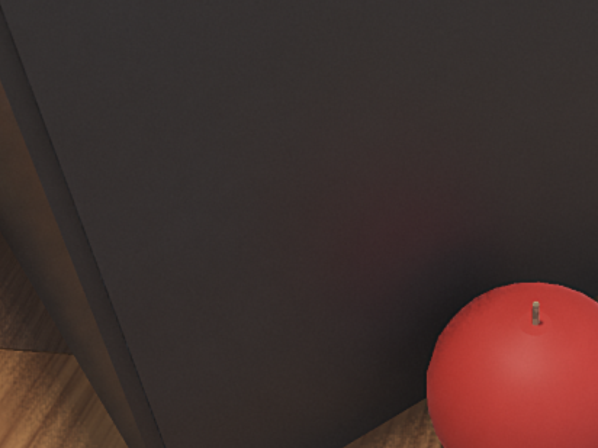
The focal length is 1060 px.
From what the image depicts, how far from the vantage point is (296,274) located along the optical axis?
0.368 meters

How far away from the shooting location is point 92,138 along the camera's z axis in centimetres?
29.6

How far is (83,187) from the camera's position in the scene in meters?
0.304

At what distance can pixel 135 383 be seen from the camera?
1.192 ft

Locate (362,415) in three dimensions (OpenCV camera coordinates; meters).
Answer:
(0.026, 0.078, 0.436)

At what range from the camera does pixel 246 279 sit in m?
0.357

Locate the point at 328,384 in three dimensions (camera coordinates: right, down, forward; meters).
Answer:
(0.012, 0.062, 0.413)

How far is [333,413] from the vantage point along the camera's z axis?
0.425m

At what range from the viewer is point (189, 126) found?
0.310 metres

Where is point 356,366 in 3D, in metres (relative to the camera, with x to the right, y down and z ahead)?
(0.022, 0.055, 0.415)

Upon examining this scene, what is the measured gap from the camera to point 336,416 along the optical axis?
16.83 inches

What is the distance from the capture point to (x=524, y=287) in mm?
397
